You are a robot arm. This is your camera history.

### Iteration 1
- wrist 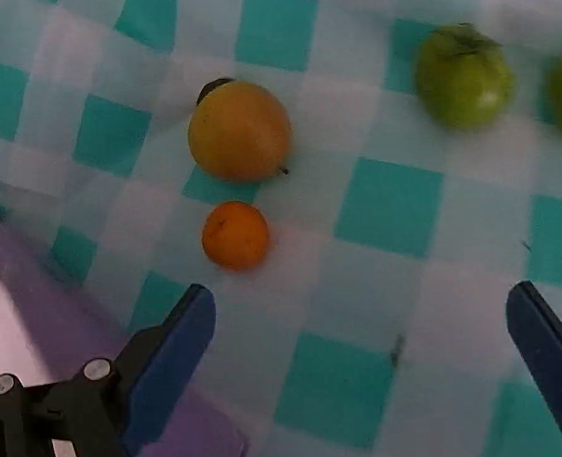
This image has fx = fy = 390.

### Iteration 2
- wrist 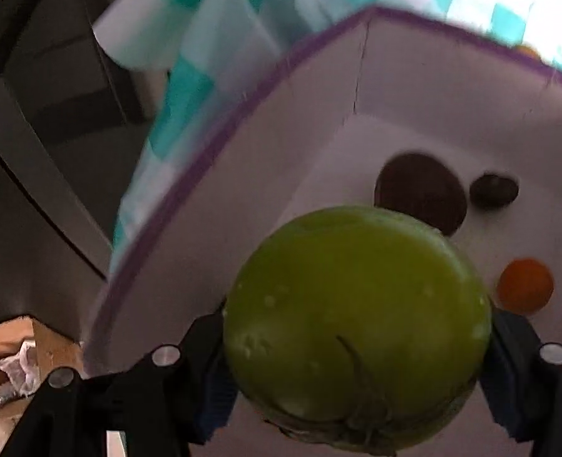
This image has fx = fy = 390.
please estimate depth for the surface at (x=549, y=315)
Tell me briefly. Roughly 0.240 metres.
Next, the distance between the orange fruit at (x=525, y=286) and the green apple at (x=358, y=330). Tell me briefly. My estimate is 0.221 metres.
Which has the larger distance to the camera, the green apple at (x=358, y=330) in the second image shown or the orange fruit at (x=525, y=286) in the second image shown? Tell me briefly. The orange fruit, I'd say.
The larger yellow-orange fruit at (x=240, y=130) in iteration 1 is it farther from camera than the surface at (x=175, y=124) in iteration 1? No
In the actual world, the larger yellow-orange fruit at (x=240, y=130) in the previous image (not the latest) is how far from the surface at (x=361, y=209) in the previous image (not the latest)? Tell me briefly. My estimate is 0.085 metres.
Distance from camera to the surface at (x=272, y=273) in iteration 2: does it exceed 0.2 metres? No
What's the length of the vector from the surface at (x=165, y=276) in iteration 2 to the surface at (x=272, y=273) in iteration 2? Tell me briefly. 0.118 metres
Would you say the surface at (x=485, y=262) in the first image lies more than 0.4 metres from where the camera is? No
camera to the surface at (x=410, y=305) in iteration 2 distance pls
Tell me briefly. Looks like 0.072 metres.
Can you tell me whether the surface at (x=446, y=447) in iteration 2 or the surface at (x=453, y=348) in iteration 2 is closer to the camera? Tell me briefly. That's the surface at (x=453, y=348) in iteration 2.
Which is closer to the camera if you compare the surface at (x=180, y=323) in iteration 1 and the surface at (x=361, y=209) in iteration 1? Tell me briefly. Going with the surface at (x=180, y=323) in iteration 1.
